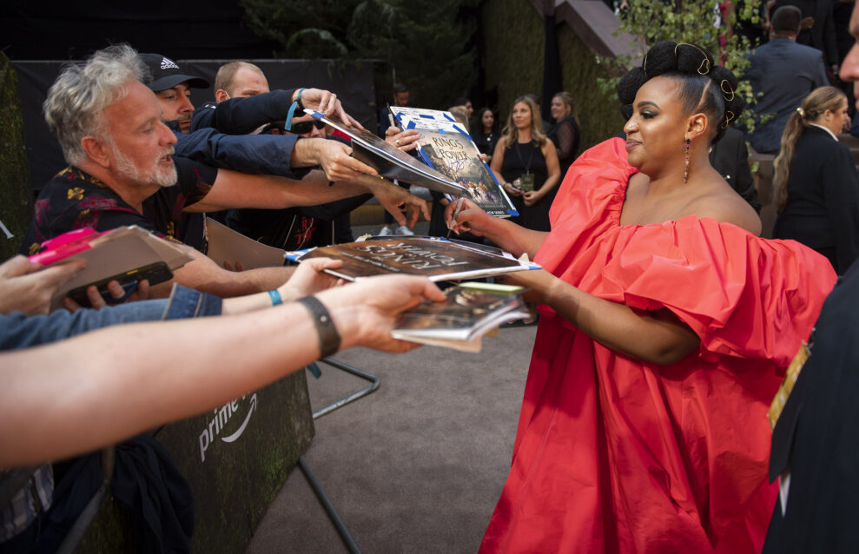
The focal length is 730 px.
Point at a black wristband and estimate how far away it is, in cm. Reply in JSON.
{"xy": [322, 326], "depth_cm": 97.2}
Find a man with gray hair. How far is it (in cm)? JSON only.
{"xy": [149, 174], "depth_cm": 145.9}
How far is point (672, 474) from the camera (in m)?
1.42
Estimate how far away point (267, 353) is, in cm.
94.4
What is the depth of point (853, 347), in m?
1.00
